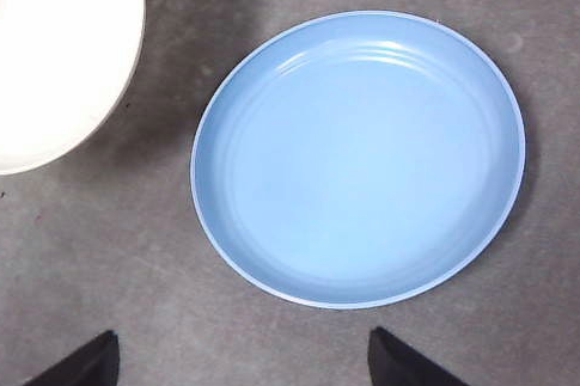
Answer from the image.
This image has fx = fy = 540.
Edge to edge, the blue plate at column 359, row 161 spans 201 millimeters.
The blue plate at column 359, row 161 has a depth from the camera of 347 millimeters.
The depth of the white plate at column 0, row 47 is 365 millimeters.
